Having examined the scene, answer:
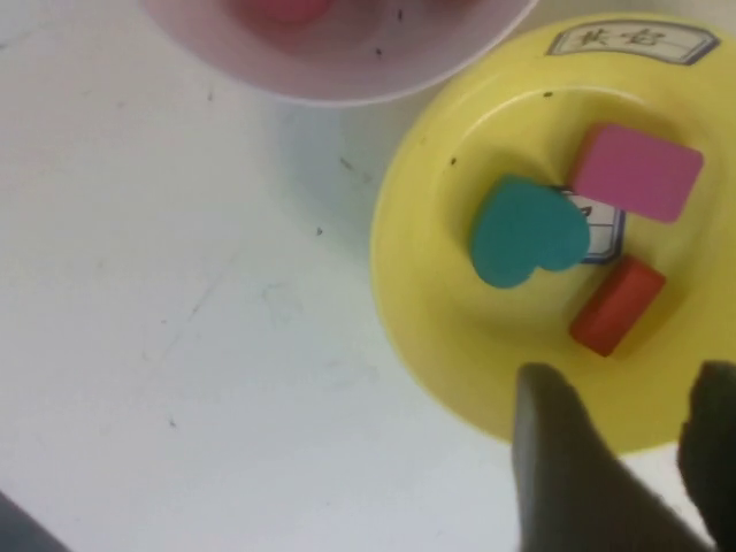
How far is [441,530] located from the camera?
26.7cm

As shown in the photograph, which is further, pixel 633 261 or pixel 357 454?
pixel 357 454

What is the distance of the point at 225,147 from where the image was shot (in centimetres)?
23.4

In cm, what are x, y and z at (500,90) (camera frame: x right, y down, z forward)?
(4.2, -5.7, 20.6)

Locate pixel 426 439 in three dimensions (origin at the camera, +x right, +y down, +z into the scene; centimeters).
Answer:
(2.5, 5.9, 26.1)

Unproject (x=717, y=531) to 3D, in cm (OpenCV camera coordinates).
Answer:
(5.5, 3.9, 10.8)

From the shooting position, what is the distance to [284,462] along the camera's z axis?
0.874 ft

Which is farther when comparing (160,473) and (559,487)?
(160,473)

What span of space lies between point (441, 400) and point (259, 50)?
0.115 meters

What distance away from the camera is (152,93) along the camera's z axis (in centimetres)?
23.1

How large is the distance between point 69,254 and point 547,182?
167mm

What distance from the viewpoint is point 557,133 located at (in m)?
0.223

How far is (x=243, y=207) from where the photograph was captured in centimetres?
24.0

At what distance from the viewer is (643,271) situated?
0.226 m

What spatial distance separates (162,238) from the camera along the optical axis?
0.802 feet

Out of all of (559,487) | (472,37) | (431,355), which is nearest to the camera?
(559,487)

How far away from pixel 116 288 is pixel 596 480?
8.18 inches

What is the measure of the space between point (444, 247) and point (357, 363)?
0.054 m

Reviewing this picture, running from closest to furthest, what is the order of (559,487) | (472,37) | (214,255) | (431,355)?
(559,487), (472,37), (431,355), (214,255)

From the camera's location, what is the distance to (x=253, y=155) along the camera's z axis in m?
0.235

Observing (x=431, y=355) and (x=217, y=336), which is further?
(x=217, y=336)

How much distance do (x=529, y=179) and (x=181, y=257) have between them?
122 mm

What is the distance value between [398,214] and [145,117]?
93 mm
